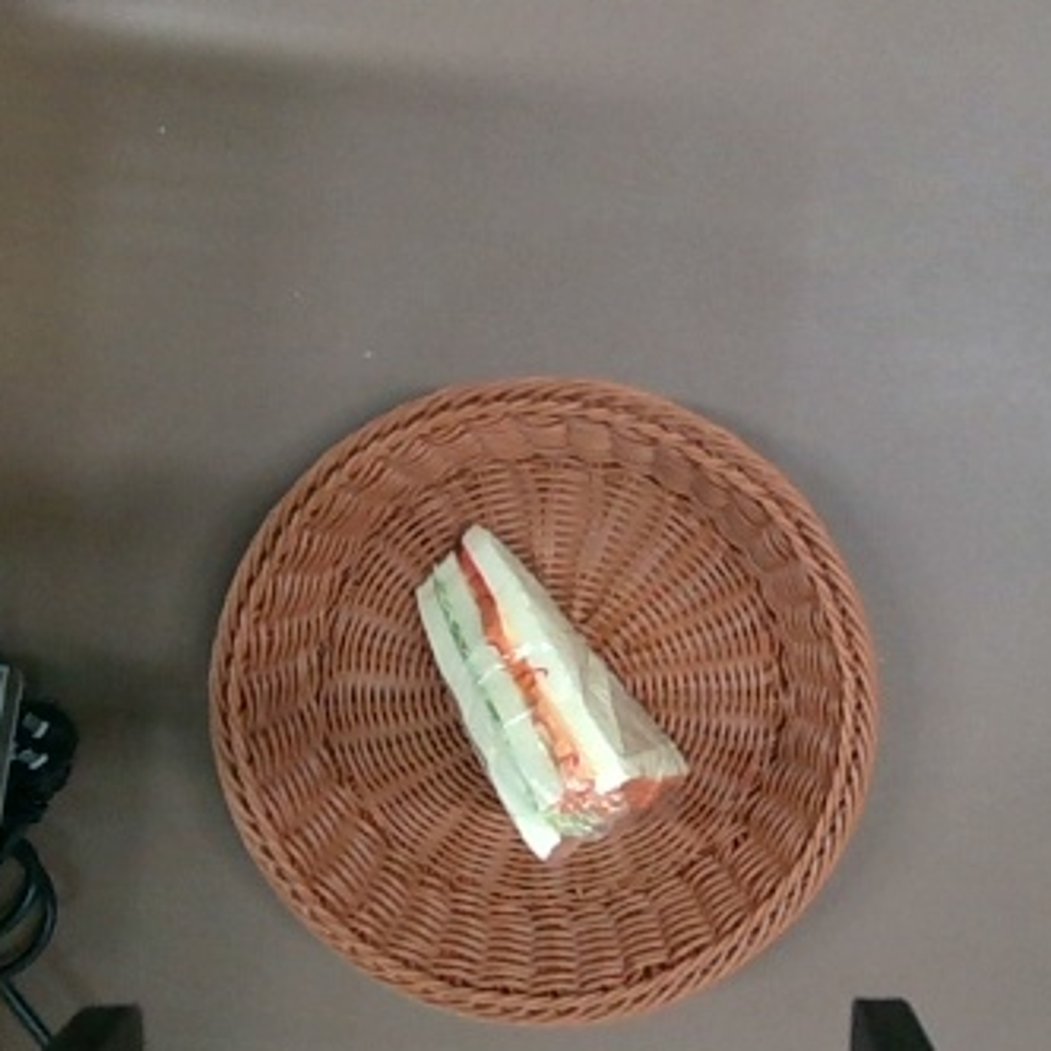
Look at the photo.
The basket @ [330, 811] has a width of 29 cm.
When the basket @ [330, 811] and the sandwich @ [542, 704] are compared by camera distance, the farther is the basket.
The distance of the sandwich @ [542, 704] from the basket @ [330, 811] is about 15 cm.
